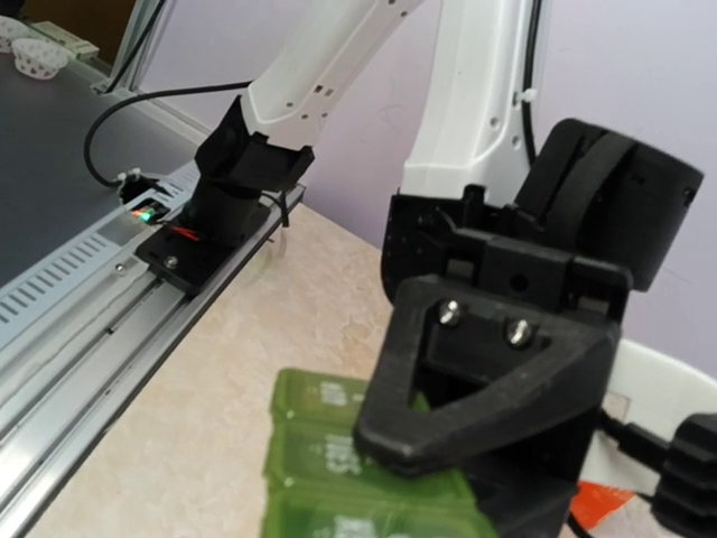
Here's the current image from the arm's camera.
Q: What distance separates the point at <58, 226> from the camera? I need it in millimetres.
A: 472 mm.
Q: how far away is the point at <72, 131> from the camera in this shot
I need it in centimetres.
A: 59.5 cm.
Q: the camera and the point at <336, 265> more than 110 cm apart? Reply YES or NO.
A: NO.
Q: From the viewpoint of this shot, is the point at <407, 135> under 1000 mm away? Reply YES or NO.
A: YES.
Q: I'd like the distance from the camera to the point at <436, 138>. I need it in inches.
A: 11.6 in.
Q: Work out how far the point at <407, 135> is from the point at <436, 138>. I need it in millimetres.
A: 435 mm.
